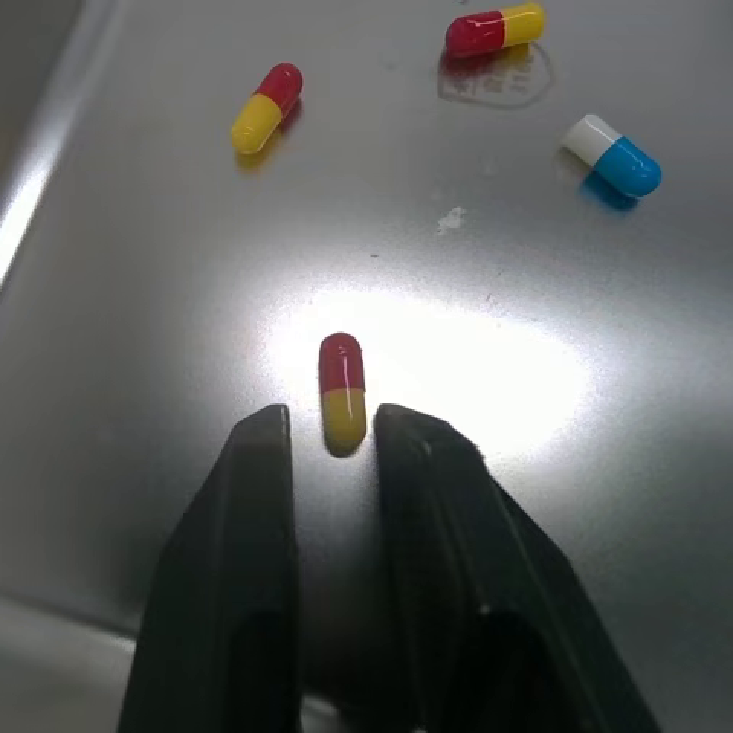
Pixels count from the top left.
Scanning sideways across the image, starting from which edge, right or left, would the blue-white capsule at (628, 168) turn up later?
left
In a horizontally flipped copy of this photo, is the blue-white capsule at (628, 168) to the right or left of the red-yellow capsule at (339, 355)?
left
If rows were numbered upward starting from the bottom edge, which of the red-yellow capsule at (339, 355) or the blue-white capsule at (628, 168) would be in a lower-numbered row?
the red-yellow capsule
